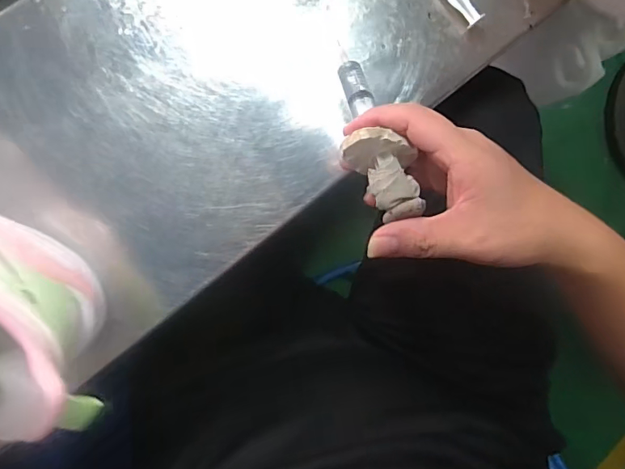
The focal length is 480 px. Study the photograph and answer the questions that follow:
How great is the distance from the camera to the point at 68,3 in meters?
0.331

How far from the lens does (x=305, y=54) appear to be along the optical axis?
0.339m

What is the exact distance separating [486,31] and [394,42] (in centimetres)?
7.3

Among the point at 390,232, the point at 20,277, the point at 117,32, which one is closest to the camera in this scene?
the point at 390,232

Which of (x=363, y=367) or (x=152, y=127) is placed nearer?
(x=152, y=127)

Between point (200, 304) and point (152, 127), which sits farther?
point (200, 304)

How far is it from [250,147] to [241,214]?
1.91 inches

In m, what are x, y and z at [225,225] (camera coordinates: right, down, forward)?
(-0.060, -0.009, 0.348)

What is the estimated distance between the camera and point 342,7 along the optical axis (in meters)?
0.334

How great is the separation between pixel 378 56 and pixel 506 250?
17.8cm

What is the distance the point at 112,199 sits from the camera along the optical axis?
346mm

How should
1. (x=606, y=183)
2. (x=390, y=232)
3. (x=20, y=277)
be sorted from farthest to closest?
(x=606, y=183), (x=20, y=277), (x=390, y=232)

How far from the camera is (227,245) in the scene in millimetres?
349

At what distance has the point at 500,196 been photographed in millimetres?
245

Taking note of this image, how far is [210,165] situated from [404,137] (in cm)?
14.8

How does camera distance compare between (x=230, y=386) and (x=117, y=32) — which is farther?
(x=230, y=386)

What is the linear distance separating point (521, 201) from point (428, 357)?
238 mm

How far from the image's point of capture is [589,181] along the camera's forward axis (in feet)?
3.361

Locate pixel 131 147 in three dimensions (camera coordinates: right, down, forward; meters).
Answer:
(-0.124, -0.063, 0.339)

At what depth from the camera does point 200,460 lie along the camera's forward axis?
0.381 metres

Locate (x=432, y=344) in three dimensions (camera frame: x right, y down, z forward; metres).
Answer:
(0.113, 0.099, 0.450)

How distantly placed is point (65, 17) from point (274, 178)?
0.182m

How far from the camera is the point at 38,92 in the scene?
33.8 centimetres
